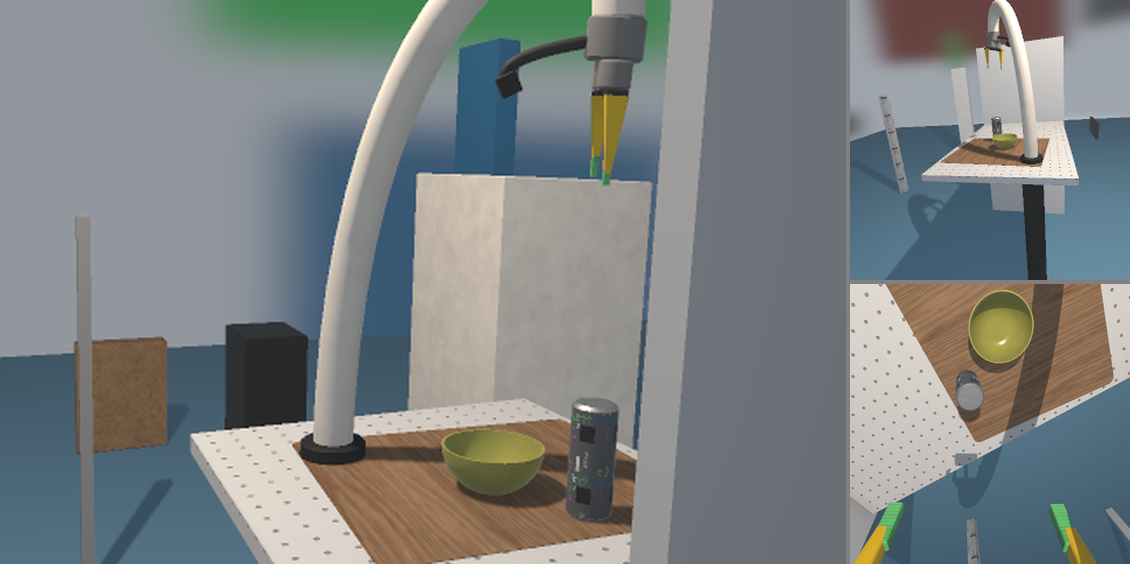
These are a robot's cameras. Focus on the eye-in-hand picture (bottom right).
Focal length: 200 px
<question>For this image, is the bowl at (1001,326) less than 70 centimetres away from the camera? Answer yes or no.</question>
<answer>yes</answer>
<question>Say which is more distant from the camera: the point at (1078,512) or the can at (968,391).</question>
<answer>The point at (1078,512) is more distant.</answer>
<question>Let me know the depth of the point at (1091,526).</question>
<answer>Roughly 209.6 centimetres.</answer>
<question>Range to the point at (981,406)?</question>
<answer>Roughly 50.7 centimetres from the viewpoint.</answer>
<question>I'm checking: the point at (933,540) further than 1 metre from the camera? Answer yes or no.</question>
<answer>yes</answer>
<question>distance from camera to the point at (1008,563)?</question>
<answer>Somewhere near 219.8 centimetres.</answer>
